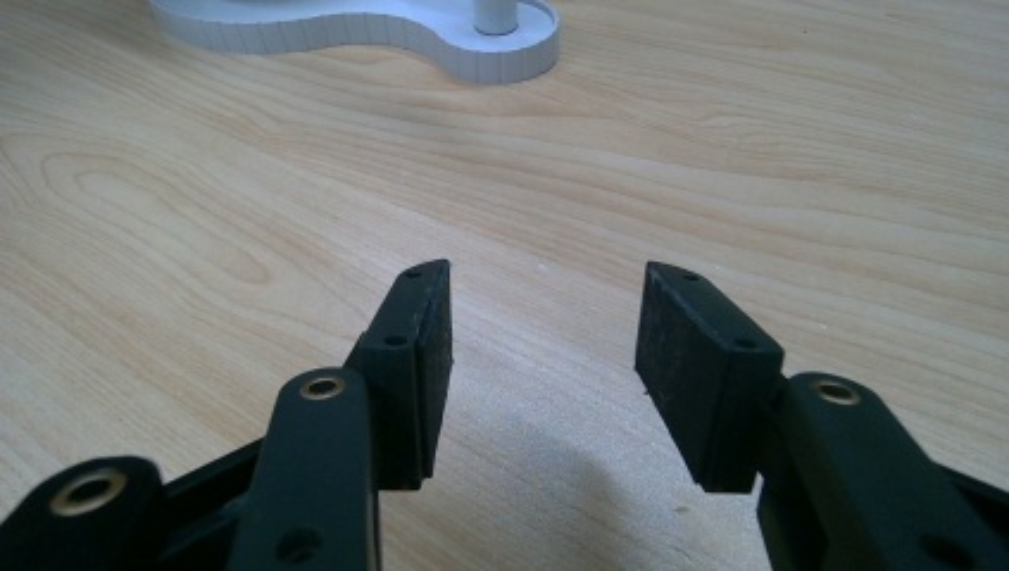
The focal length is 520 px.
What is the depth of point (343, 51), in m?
0.25
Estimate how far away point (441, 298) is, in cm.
9.6
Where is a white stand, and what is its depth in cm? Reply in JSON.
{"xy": [477, 36], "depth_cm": 22.7}
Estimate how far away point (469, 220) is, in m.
0.17
